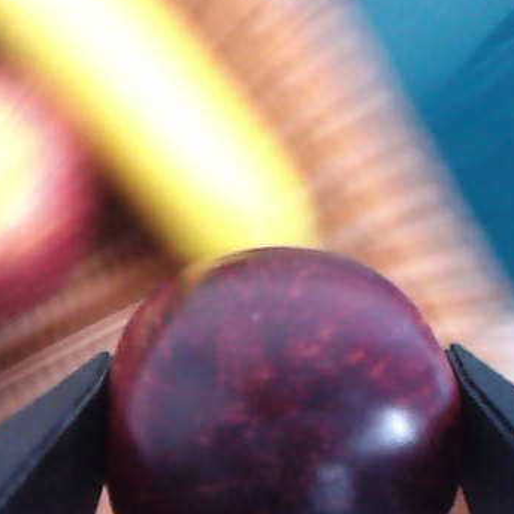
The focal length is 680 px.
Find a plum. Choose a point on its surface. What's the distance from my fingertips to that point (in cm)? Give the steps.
Where the fingertips would meet: pixel (288, 368), depth ≈ 12.3 cm
Plum: pixel (283, 407), depth ≈ 9.9 cm
Ahead = object depth - fingertip depth = 9.9 - 12.3 = -2.4 cm
Right of the fingertips ≈ -0.1 cm
Down from the fingertips ≈ 0.0 cm
Distance = sqrt(ahead^2 + right^2 + down^2) = sqrt((-2.4)^2 + (-0.1)^2 + 0.0^2) = 2.4 cm
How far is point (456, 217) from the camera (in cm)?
26.8
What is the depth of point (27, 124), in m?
0.175
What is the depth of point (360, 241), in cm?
21.8
